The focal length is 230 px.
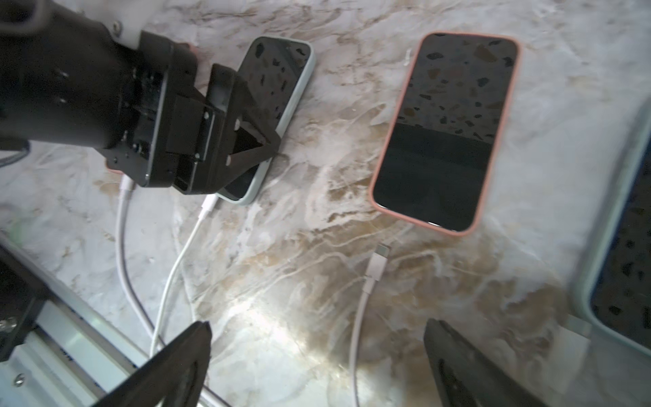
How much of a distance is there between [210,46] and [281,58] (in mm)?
108

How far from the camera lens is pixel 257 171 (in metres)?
0.196

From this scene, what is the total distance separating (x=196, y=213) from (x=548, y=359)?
0.270 meters

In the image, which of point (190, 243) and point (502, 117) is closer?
point (502, 117)

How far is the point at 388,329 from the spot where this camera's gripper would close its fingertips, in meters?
0.081

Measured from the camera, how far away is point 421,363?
0.480 feet

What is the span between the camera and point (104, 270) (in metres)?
0.223

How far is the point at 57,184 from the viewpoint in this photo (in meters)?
0.270

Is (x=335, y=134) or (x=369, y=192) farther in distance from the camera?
(x=335, y=134)

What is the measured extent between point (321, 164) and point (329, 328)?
0.390 feet

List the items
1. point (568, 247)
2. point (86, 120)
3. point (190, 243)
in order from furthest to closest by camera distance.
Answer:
point (190, 243) > point (568, 247) > point (86, 120)

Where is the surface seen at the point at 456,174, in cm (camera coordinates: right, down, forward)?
(9.5, -1.8, 16.0)

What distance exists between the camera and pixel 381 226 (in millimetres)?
172

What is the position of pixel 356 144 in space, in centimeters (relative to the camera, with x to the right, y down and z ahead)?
(3.0, -4.6, 19.3)

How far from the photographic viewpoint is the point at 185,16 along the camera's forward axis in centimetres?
28.8

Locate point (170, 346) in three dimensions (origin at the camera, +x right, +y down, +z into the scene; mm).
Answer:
(-51, 46, 77)

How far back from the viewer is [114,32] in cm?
10.0

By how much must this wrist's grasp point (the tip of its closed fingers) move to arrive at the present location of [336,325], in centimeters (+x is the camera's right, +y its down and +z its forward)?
(1.1, 3.1, 6.8)

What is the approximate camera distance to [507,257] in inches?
5.88

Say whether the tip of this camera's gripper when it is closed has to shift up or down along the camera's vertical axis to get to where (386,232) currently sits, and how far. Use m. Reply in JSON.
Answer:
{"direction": "up", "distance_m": 0.029}

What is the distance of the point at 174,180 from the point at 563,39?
0.945 feet

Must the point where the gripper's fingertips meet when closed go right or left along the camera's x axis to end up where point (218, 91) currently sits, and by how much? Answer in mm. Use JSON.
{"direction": "left", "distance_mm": 55}

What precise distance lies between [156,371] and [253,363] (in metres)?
0.122

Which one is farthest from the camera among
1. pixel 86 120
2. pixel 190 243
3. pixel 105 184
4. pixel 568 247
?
pixel 105 184

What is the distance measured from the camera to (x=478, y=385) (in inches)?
2.65

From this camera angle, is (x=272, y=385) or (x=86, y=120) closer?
(x=86, y=120)

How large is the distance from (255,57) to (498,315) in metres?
0.282
